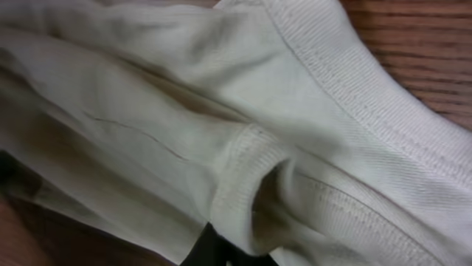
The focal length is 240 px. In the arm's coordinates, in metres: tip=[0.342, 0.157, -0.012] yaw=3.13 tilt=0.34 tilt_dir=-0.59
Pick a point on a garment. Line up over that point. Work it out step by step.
Garment: pixel (228, 103)
Spot straight below the gripper: (235, 216)
Gap right in the picture ≈ -0.004 m
Gap up in the picture ≈ 0.046 m
Picture right, in the arm's axes = (cos(yaw), sin(yaw)) = (cos(3.13), sin(3.13)) = (-1.000, 0.012)
Picture up, in the arm's axes = (-sin(yaw), cos(yaw)) = (-0.012, -1.000)
Move = gap right × picture right + gap up × picture up = -0.004 × (-1.000, 0.012) + 0.046 × (-0.012, -1.000) = (0.003, -0.046) m
New position = tip + move = (0.342, 0.157) + (0.003, -0.046) = (0.345, 0.111) m
Length of the move = √(0.003² + (-0.046)²) = 0.046 m
Already lined up (within 0.02 m)? 0.046 ≥ 0.02, so no
